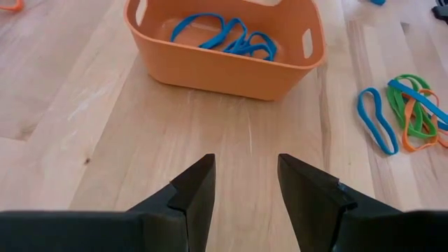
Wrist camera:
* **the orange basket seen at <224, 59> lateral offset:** 11 mm left
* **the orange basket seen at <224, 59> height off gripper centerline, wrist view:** 46 mm up
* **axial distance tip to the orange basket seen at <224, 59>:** 70 mm
